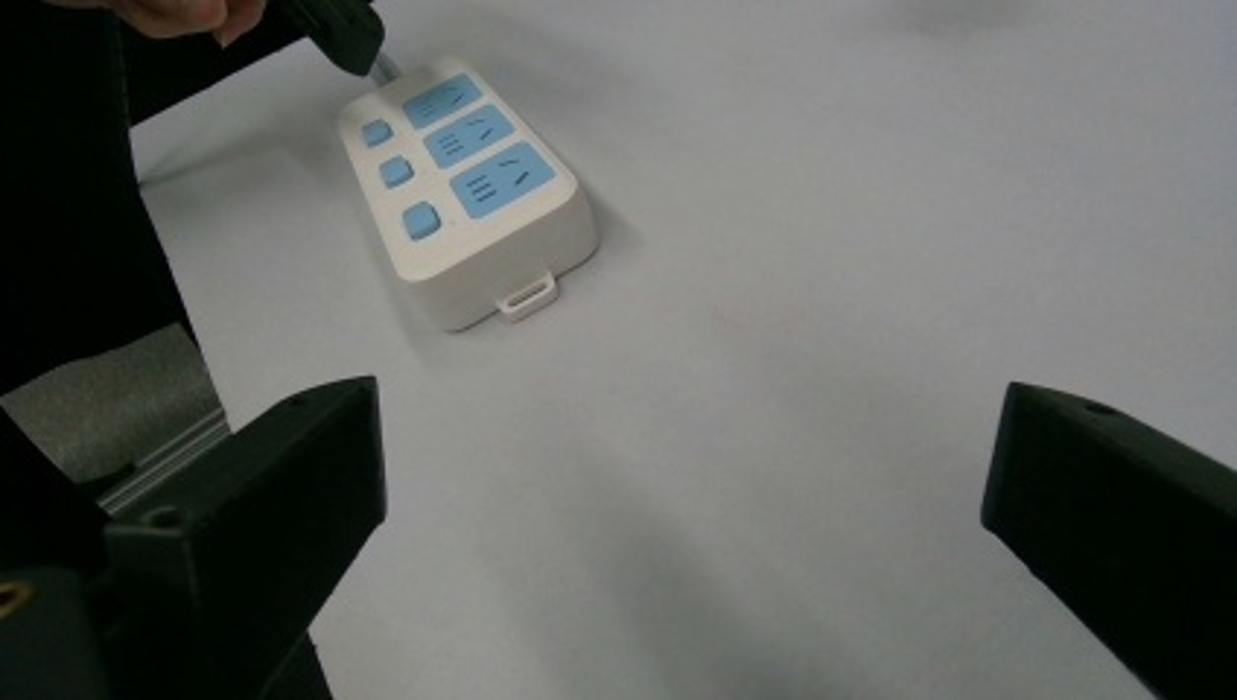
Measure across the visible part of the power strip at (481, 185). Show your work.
True span ≈ 6.7 cm
Edge pixels: (384, 235), (548, 152)
Span in the image = √((548 - 384)² + (235 - 152)²) = 184 px
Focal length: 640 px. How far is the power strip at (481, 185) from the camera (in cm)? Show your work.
Depth = focal length × true span / span in the image = 640 × 6.7 / 184 = 23.3 cm
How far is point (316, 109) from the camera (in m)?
0.40
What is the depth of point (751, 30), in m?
0.31
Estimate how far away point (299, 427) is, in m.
0.08
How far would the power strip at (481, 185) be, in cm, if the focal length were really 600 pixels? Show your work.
Depth = focal length × true span / span in the image = 600 × 6.7 / 184 = 21.8 cm
